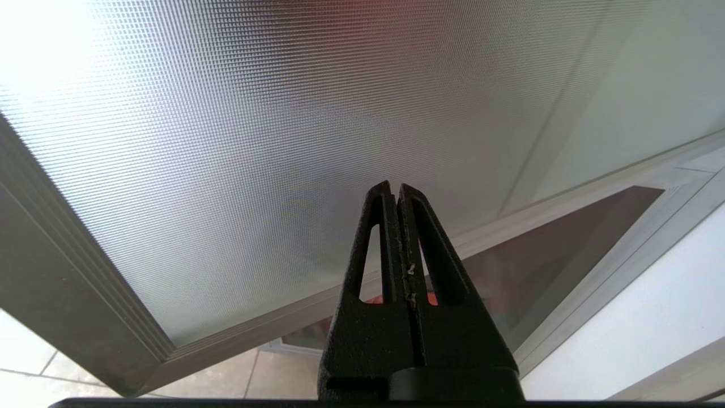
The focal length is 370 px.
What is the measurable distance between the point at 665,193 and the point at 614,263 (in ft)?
0.46

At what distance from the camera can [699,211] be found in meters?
0.45

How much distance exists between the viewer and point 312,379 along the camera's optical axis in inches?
42.14

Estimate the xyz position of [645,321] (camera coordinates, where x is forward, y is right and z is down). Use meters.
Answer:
(0.531, 0.403, 0.169)

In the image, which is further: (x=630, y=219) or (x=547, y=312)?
(x=547, y=312)

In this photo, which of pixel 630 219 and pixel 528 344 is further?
pixel 528 344

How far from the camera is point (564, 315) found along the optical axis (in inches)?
25.84

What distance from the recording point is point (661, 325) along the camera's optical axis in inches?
19.76

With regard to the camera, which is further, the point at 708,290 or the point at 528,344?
the point at 528,344

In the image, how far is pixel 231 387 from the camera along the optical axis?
105.7cm

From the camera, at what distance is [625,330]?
56.8 centimetres

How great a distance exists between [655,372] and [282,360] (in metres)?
0.92

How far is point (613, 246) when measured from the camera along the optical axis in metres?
0.52

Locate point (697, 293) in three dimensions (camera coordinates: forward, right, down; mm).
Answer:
(457, 410, 112)

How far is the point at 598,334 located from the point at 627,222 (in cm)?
25.8

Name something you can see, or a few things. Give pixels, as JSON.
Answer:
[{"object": "door", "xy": [282, 141]}]

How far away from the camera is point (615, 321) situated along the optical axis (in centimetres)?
59.5

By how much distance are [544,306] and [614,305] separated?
104 mm
